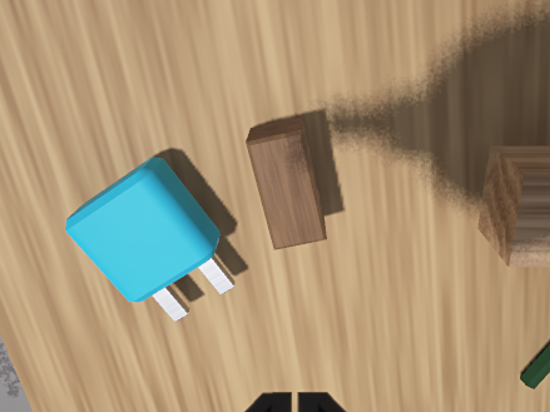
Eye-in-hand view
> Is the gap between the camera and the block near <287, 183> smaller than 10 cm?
nope
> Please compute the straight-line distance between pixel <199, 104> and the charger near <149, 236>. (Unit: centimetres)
The distance is about 4.9 cm.
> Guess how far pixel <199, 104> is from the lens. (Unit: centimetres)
Around 19.1 cm.
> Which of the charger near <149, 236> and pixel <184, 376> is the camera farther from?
It's pixel <184, 376>.
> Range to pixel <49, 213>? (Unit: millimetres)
Maybe 208 mm.
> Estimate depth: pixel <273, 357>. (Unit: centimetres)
Roughly 22.9 cm from the viewpoint.
